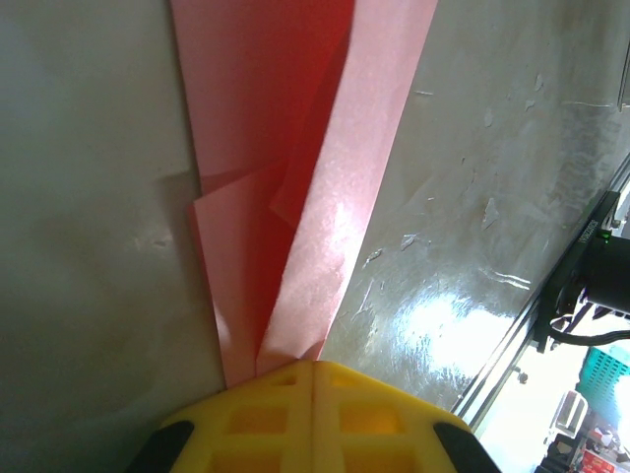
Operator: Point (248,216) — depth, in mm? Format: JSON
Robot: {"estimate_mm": 65}
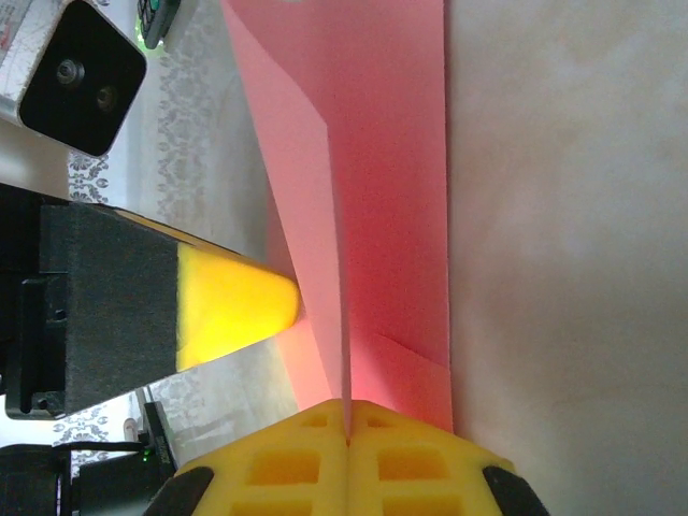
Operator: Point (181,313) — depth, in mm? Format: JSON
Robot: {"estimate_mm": 113}
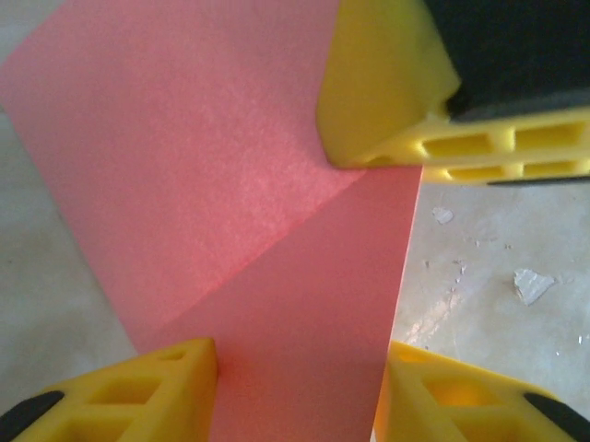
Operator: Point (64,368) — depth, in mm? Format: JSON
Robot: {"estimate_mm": 108}
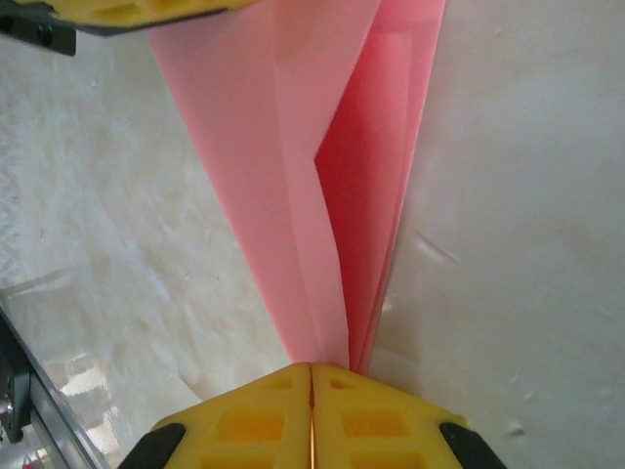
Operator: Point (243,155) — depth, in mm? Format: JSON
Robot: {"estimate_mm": 105}
